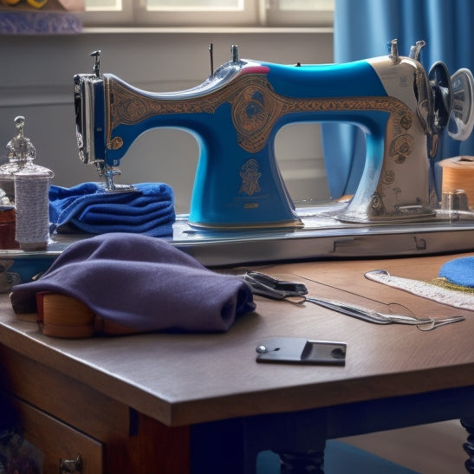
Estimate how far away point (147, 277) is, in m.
2.15
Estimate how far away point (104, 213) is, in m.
2.40
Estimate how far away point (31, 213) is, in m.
2.30
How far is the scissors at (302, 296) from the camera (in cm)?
223.9
